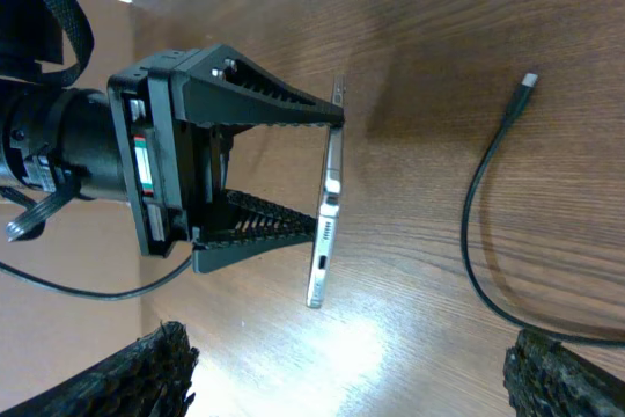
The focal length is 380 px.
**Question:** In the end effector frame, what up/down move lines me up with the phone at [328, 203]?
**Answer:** up 0.4 inches

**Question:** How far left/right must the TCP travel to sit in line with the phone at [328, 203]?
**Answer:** left 0.4 inches

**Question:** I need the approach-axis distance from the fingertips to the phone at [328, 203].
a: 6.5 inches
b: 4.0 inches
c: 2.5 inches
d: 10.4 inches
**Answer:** c

